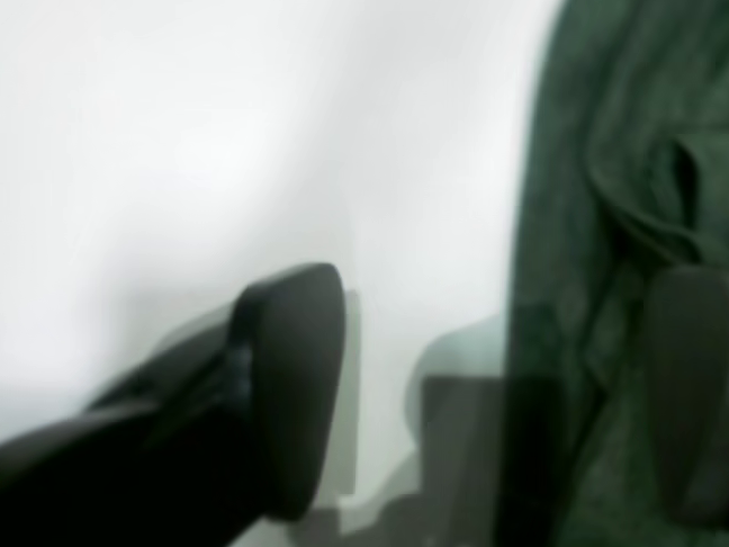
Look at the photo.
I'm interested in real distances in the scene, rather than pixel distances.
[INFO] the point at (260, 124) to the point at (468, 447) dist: 0.085 metres
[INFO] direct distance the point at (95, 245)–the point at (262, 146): 0.038 metres
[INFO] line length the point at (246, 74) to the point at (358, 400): 0.072 metres
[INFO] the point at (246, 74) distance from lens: 0.137 metres
